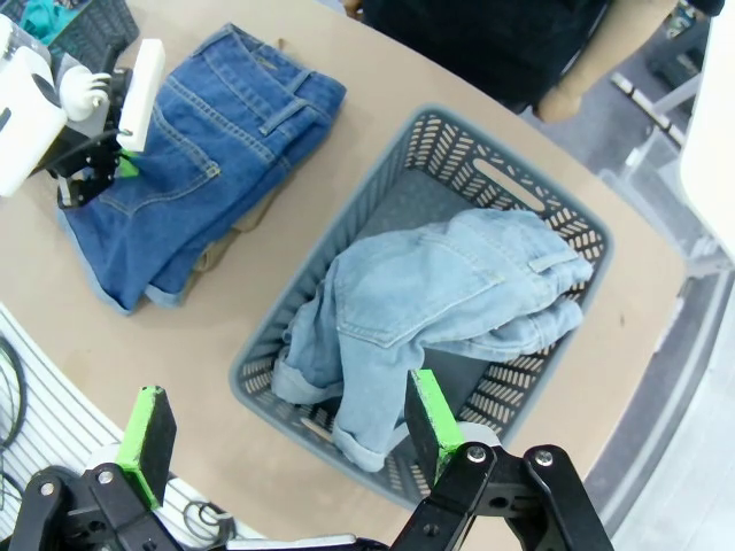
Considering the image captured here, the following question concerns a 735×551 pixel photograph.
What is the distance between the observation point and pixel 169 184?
0.366 metres

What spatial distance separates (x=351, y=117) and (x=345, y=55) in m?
0.094

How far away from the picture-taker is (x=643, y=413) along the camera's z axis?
1339mm

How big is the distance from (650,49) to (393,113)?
2.004 m

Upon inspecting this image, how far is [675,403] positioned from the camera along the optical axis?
4.336ft

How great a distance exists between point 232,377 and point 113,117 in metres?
0.223

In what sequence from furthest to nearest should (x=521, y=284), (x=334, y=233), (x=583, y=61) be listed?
(x=583, y=61) > (x=334, y=233) > (x=521, y=284)

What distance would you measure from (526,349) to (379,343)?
0.120m

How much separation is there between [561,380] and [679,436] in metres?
1.369

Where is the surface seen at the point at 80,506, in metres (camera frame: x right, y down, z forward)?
(-0.069, 0.054, 0.073)

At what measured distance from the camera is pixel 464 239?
1.129 feet

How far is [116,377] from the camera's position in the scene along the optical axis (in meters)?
0.421

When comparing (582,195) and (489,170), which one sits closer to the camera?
(489,170)

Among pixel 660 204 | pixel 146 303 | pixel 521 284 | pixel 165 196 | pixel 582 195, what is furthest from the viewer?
pixel 660 204

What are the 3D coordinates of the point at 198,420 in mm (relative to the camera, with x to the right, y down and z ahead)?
(-189, 153, 422)

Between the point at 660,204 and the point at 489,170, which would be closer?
the point at 489,170

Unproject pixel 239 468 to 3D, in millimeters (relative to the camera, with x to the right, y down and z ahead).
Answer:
(-143, 206, 419)

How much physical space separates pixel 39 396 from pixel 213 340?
43.1cm

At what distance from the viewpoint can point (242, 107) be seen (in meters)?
0.395

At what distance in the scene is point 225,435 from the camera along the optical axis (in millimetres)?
422

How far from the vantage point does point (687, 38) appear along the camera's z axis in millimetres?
1212

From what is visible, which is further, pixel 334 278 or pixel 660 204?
pixel 660 204

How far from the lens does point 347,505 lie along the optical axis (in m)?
0.420
